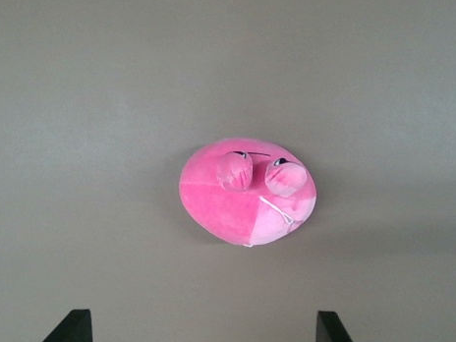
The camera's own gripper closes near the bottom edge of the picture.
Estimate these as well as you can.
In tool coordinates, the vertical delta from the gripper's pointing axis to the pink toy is 3 centimeters up.
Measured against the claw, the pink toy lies right.
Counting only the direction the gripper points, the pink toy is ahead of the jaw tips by 30 centimeters.
